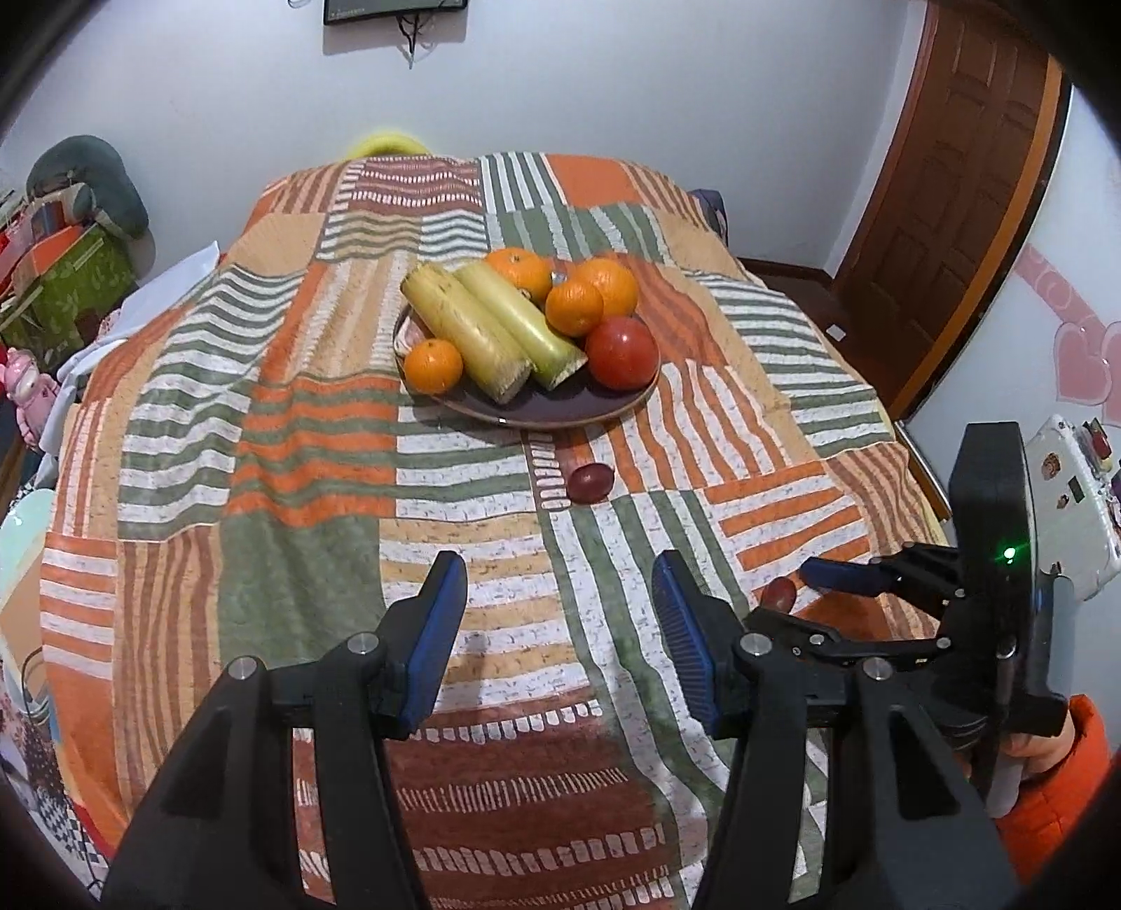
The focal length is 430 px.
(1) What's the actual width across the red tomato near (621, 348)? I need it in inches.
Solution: My estimate is 1.8 in.
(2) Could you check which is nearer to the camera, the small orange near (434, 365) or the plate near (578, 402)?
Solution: The small orange is the nearer one.
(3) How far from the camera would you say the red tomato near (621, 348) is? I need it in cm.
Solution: Looks like 26.1 cm.
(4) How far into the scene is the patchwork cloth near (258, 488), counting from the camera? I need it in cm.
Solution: 19.6 cm or so.
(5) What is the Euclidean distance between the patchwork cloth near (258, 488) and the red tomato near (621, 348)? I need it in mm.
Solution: About 231 mm apart.
